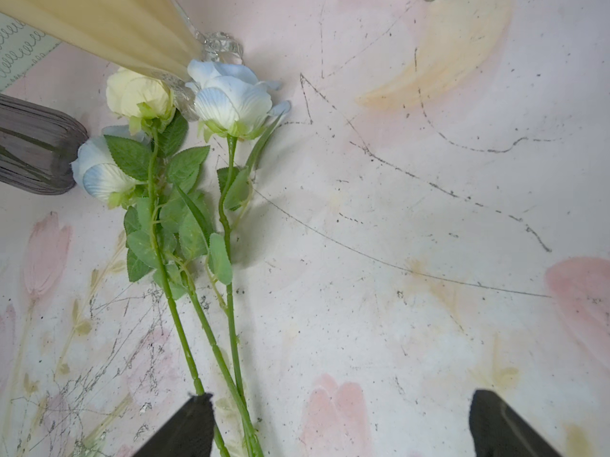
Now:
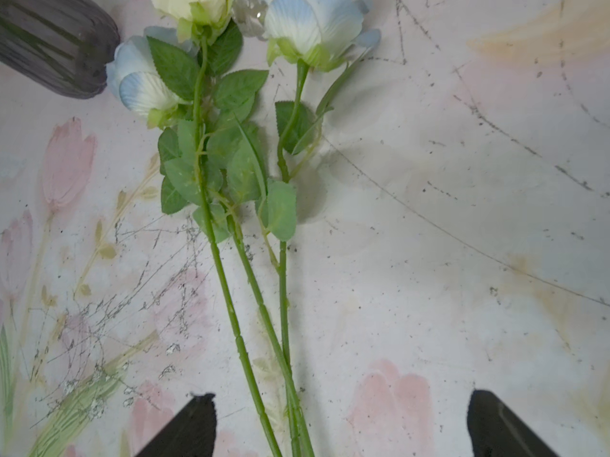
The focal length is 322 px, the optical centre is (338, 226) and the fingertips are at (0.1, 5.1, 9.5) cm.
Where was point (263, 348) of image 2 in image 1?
[223, 389]
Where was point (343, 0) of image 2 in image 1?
[248, 86]
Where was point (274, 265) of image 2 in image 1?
[223, 308]
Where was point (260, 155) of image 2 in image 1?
[205, 215]
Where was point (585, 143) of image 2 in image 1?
[447, 162]
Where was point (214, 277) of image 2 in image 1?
[175, 330]
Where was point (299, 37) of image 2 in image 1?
[221, 117]
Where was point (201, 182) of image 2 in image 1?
[157, 247]
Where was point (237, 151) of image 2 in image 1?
[186, 215]
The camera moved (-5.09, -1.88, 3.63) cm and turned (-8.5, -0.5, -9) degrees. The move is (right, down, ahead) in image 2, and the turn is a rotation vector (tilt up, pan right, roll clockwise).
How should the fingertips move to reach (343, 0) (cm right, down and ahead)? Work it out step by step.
Match in image 1: (248, 86)
Lens distortion: small
Without the rotation = (248, 86) rotated by (8.5, 0.5, 9) degrees = (272, 12)
Disparity in x = 272 - 343 = -71 px
Pixels from centre = 272 - 338 = -66 px
Depth = (focal length * move right - pixels from centre * move ahead) / disparity = (322 * (-5.09) - (-66) * 3.63) / (-71) = (-1638.98 - (-239.58)) / (-71) = -1399.4 / (-71) = 19.7 cm
Right of the camera ≈ 0.3 cm
Down from the camera ≈ -12.9 cm
Offset = (right, down, depth) - fingertips = (0.3, -12.9, 19.7) - (0.1, 5.1, 9.5) = (0.2, -18.0, 10.2) cm
Would closing now pinch that exact spot? no
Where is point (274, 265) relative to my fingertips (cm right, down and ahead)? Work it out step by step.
Match in image 1: (223, 308)
Lens distortion: small
Without the rotation = (223, 308) rotated by (8.5, 0.5, 9) degrees = (221, 241)
Disparity in x = 221 - 274 = -53 px
Pixels from centre = 221 - 338 = -117 px
Depth = (focal length * move right - pixels from centre * move ahead) / disparity = (322 * (-5.09) - (-117) * 3.63) / (-53) = (-1638.98 - (-424.71)) / (-53) = -1214.27 / (-53) = 22.9 cm
Right of the camera ≈ -4.6 cm
Down from the camera ≈ 2.6 cm
Offset = (right, down, depth) - fingertips = (-4.6, 2.6, 22.9) - (0.1, 5.1, 9.5) = (-4.7, -2.5, 13.4) cm
Would closing now pinch that exact spot? no
